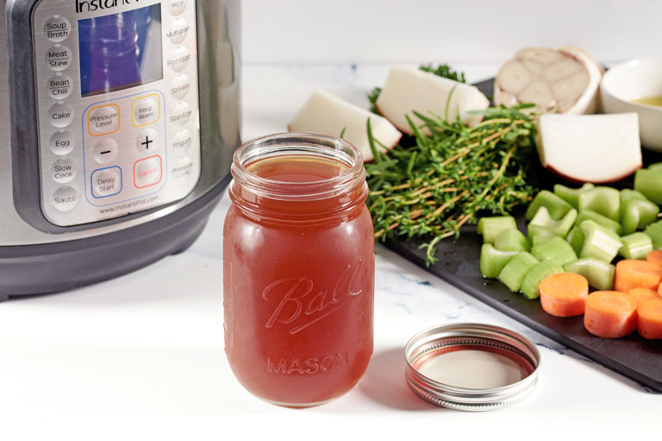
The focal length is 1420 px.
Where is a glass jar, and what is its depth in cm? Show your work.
Pixel: (298, 267)
Opposite edges: (298, 133), (298, 405)
Span in the image = 405 - 133 = 272 px
Physical span ≈ 13.7 cm
Distance = focal length × physical span / span in the image = 1420 × 13.7 / 272 = 71.5 cm
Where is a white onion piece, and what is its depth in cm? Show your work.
Pixel: (344, 120)
Opposite edges: (301, 109), (399, 140)
Span in the image = √((399 - 301)² + (140 - 109)²) = 103 px
Physical span ≈ 7.3 cm
Distance = focal length × physical span / span in the image = 1420 × 7.3 / 103 = 100.6 cm
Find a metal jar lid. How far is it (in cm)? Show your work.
Pixel: (471, 366)
Opposite edges: (407, 362), (536, 369)
Span in the image = √((536 - 407)² + (369 - 362)²) = 129 px
Physical span ≈ 7.0 cm
Distance = focal length × physical span / span in the image = 1420 × 7.0 / 129 = 77.1 cm
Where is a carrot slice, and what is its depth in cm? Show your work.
Pixel: (564, 294)
Opposite edges: (540, 296), (588, 292)
Span in the image = √((588 - 540)² + (296 - 292)²) = 48 px
Physical span ≈ 2.7 cm
Distance = focal length × physical span / span in the image = 1420 × 2.7 / 48 = 79.9 cm
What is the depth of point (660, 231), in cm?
88.5
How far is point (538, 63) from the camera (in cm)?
106.4
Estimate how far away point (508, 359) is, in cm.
76.8
